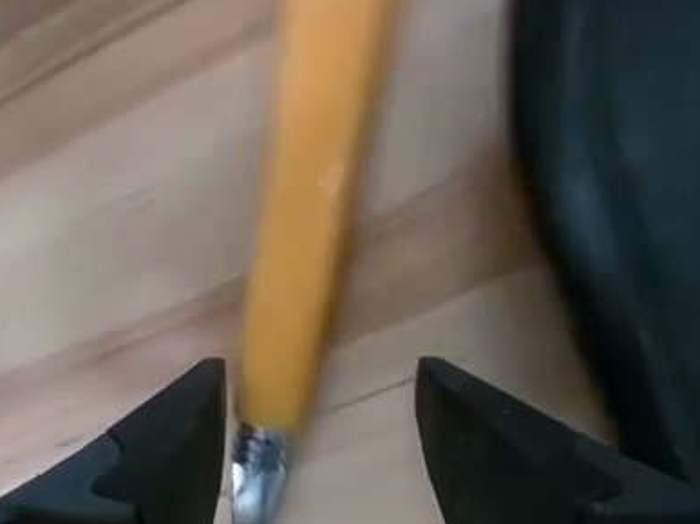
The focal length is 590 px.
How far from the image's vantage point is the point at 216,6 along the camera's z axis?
10.3 centimetres

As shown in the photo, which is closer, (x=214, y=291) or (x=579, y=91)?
(x=579, y=91)

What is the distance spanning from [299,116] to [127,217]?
0.04 meters

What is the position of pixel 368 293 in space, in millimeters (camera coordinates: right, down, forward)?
(3, 6, 111)

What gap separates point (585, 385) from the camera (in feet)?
0.37

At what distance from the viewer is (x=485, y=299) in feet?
0.36

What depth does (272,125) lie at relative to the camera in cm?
10.6

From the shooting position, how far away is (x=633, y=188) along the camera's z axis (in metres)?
0.11

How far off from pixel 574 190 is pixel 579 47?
2.0 centimetres

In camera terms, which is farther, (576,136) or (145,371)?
(145,371)

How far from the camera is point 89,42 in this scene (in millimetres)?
103

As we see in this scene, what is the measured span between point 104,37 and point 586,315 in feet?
0.31

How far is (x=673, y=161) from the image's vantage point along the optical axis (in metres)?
0.11

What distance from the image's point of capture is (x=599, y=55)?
103 millimetres

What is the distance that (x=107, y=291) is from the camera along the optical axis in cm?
11.0

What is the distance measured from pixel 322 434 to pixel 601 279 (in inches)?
2.29

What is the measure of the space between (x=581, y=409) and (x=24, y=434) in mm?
112

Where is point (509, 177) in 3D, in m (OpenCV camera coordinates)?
(0.028, -0.015, 0.108)

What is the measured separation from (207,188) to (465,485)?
0.07 meters

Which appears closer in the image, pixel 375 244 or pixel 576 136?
pixel 576 136

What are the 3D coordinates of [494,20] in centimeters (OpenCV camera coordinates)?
(2.4, -4.1, 10.4)
